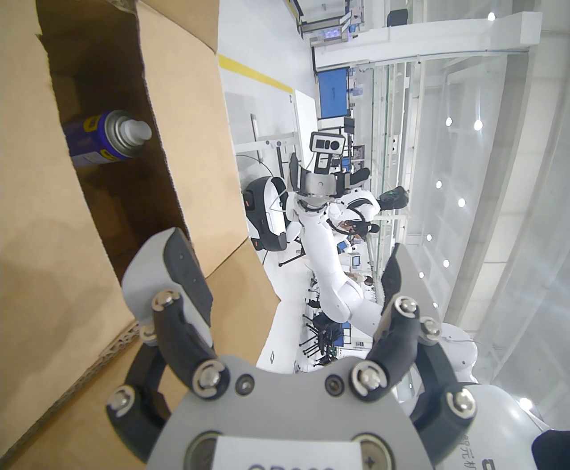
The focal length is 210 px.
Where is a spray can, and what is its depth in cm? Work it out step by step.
Position in the image: (104, 138)
Opposite edges: (103, 113), (115, 162)
Span in pixels = sqrt((115 - 103)^2 + (162 - 113)^2) = 50 px
Physical span: about 4.4 cm
Distance from the camera = focal length * physical span / span in pixels = 210 * 4.4 / 50 = 18.5 cm
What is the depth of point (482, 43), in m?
4.048
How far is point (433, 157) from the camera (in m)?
6.123
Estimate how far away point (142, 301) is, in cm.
7.6
